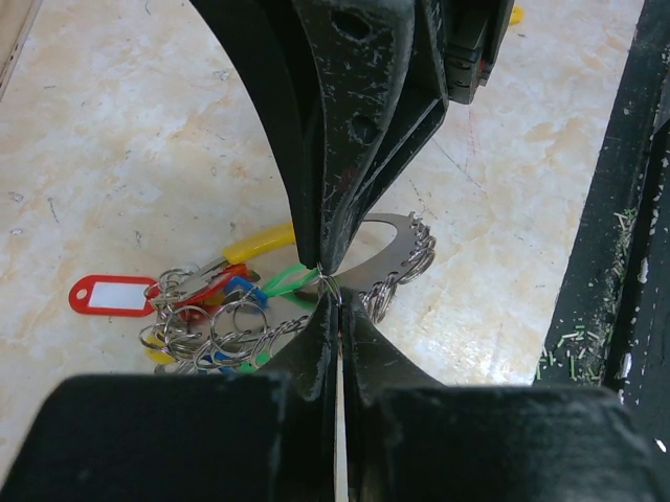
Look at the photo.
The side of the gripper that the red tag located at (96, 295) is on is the left.
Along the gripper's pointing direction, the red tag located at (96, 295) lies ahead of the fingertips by 4 centimeters.
